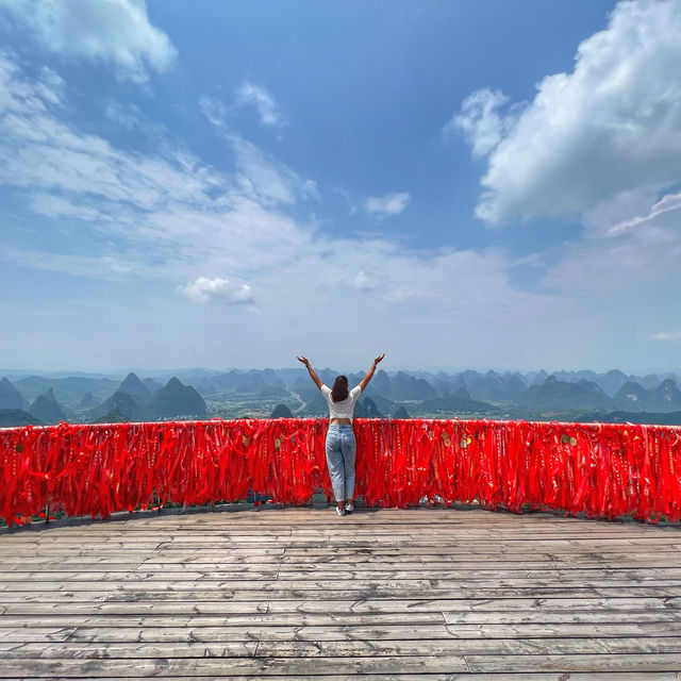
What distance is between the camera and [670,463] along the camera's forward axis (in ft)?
19.5

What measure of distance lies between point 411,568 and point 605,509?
3819mm

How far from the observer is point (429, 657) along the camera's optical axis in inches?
123

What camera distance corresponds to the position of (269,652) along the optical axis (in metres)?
3.17

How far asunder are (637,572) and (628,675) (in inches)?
78.1

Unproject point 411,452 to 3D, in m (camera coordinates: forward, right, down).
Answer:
(6.64, 1.30, 2.06)

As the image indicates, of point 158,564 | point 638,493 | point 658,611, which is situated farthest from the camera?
point 638,493

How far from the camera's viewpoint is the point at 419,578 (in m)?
4.28

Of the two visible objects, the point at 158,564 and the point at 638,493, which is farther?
the point at 638,493

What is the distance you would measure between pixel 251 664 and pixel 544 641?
2.63 m

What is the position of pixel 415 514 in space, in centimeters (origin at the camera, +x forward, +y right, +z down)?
(618, 128, 296)

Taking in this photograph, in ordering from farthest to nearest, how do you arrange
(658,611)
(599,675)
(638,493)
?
1. (638,493)
2. (658,611)
3. (599,675)

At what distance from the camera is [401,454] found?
662 centimetres

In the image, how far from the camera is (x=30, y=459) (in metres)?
6.06

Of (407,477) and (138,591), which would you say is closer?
(138,591)

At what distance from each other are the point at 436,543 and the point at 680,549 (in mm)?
3389

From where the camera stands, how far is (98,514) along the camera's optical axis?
6145 millimetres

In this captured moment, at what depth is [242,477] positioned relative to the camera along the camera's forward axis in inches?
257

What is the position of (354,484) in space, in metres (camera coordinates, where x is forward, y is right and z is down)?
(6.51, 0.26, 2.59)

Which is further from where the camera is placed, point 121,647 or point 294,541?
point 294,541

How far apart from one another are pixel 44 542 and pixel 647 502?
371 inches

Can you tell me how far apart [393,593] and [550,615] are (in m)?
1.57

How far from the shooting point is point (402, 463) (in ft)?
21.5
